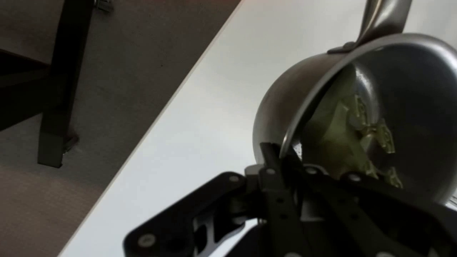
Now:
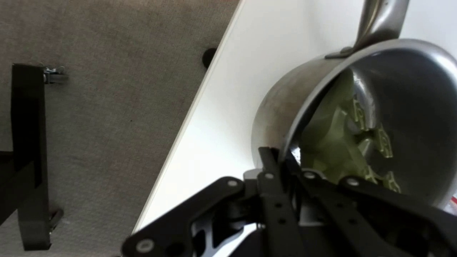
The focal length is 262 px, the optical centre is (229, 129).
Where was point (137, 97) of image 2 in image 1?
[172, 44]
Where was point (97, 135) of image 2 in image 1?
[127, 72]
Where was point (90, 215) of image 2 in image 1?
[102, 149]
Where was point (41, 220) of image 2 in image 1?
[60, 137]
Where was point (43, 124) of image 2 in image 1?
[82, 46]
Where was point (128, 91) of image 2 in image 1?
[165, 36]
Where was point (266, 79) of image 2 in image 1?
out of view
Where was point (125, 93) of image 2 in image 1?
[162, 38]
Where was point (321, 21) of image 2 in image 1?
out of view
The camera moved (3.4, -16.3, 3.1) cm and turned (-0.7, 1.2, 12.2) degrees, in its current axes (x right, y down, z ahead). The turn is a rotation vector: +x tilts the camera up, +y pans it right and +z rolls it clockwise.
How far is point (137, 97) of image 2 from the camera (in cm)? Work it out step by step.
Match in image 1: (172, 44)
Lens distortion: small
With the camera's turn undone = (172, 44) rotated by (0.7, -1.2, -12.2) degrees = (149, 55)
Shift in y = 55 - 97 = -42 px
Pixels from centre = 55 - 129 = -74 px
Depth = (focal length * move down - pixels from centre * move ahead) / shift = (262 * (-16.3) - (-74) * 3.1) / (-42) = (-4270.6 - (-229.4)) / (-42) = -4041.2 / (-42) = 96.2 cm
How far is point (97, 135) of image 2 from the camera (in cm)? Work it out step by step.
Match in image 1: (127, 72)
Lens distortion: small
With the camera's turn undone = (127, 72) rotated by (0.7, -1.2, -12.2) degrees = (110, 92)
Shift in y = 92 - 135 = -43 px
Pixels from centre = 92 - 129 = -37 px
Depth = (focal length * move down - pixels from centre * move ahead) / shift = (262 * (-16.3) - (-37) * 3.1) / (-43) = (-4270.6 - (-114.7)) / (-43) = -4155.9 / (-43) = 96.6 cm
